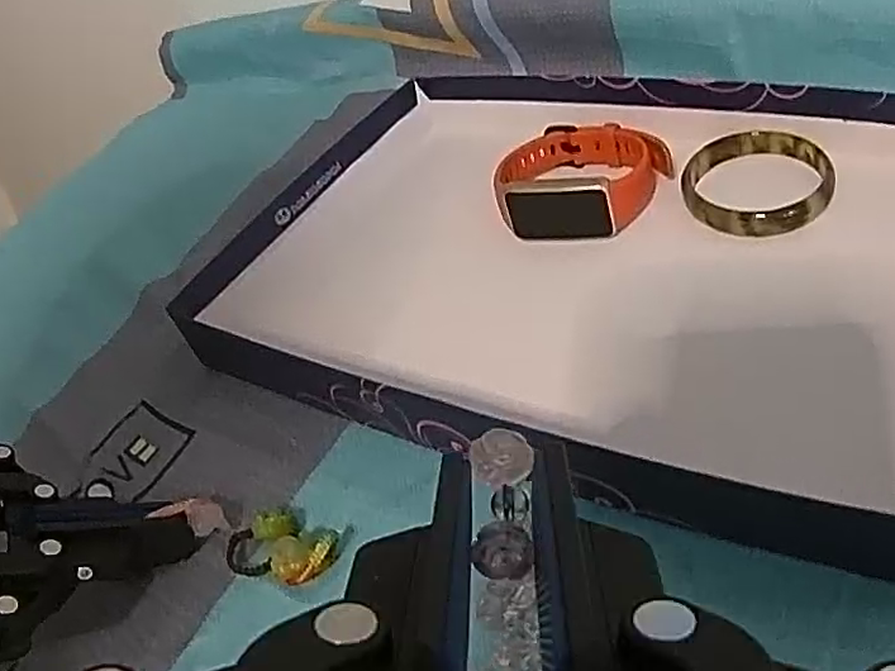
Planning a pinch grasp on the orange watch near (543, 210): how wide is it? It measures about 2.5in.
